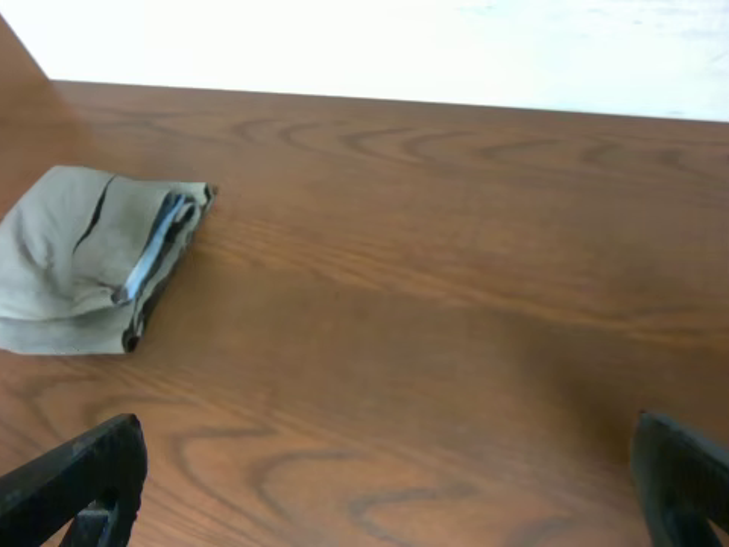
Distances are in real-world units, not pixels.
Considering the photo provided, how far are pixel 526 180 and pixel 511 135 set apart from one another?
0.089 meters

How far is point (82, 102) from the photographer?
0.940 metres

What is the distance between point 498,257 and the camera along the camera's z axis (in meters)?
0.558

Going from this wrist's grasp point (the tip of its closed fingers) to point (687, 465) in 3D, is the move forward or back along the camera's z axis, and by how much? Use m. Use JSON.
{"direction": "back", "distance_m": 0.019}

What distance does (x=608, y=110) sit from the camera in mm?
665

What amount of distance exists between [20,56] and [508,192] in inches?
38.63

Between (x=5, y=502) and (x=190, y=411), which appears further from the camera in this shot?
(x=190, y=411)

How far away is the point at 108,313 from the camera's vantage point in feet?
1.900

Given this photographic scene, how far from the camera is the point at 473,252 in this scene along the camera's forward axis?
0.568 m

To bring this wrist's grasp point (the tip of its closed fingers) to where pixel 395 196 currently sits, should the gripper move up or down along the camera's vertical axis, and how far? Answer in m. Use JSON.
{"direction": "up", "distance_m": 0.135}

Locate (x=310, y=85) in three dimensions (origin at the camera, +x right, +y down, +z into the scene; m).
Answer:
(-0.088, -0.309, 0.812)

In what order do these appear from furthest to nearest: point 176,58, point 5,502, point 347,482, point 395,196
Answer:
point 176,58 → point 395,196 → point 347,482 → point 5,502

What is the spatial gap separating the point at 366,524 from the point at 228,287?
31.6 centimetres

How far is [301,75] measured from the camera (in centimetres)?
80.2

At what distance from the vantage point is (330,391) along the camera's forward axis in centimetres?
49.8

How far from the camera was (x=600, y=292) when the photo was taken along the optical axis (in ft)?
1.664

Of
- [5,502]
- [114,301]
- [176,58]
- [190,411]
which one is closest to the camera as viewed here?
[5,502]

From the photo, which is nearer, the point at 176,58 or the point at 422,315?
the point at 422,315

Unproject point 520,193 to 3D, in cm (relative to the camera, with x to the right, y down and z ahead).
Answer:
(19.5, -10.0, 60.8)

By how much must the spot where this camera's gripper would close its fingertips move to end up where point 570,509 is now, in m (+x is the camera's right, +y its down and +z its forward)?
(0.166, 0.159, 0.301)

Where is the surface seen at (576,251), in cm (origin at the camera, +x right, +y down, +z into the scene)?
(23.9, -2.5, 54.4)

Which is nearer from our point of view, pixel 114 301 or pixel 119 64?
pixel 114 301

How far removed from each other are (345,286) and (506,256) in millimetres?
188

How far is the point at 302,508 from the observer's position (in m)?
0.436

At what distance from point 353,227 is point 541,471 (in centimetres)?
35.1

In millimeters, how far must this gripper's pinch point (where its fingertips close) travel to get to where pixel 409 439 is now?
382

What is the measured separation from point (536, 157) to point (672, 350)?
0.300 metres
